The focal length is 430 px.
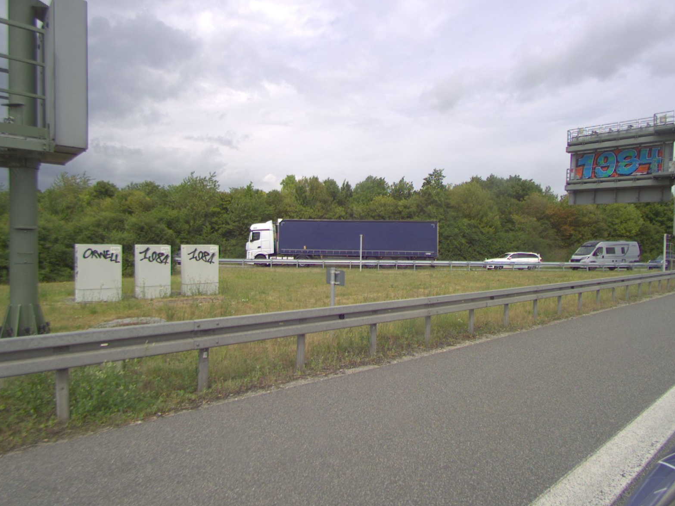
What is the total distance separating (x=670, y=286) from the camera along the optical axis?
1852cm

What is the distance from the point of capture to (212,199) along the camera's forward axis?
1980 inches

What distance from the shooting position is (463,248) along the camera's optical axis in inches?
1703

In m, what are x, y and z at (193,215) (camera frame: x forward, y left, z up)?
(47.14, 16.03, 4.01)

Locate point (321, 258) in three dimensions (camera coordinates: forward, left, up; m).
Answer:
(36.68, 1.34, -0.44)

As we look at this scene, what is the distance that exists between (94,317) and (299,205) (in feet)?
121

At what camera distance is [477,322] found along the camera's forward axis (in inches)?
367

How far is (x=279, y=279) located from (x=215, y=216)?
28.1 meters

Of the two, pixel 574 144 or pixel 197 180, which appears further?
pixel 197 180

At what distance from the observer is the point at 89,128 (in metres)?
4.78

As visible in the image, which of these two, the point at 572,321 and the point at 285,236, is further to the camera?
the point at 285,236

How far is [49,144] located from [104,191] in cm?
6628

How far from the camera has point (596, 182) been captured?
3470 centimetres

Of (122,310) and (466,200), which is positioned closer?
(122,310)

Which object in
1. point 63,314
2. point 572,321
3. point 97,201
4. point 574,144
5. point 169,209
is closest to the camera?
point 572,321

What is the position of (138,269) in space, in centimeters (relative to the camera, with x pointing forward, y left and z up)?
(1459, 686, -55)

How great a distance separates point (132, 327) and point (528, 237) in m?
43.9

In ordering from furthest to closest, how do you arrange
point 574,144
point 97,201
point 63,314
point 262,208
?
point 97,201
point 262,208
point 574,144
point 63,314

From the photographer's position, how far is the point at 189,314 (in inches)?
403

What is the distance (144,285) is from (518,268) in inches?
1017

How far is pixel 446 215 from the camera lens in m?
46.1

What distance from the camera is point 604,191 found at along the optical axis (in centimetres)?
3549

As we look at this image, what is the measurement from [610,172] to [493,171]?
34789 mm
